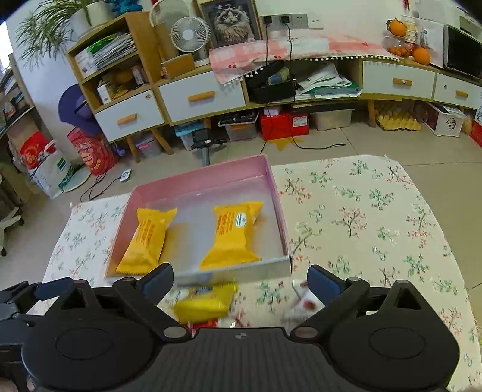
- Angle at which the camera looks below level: 43 deg
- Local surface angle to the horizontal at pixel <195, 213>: 2 deg
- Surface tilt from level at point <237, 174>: 84 deg
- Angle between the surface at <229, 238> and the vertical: 86 deg
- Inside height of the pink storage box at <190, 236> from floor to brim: 1.8 in
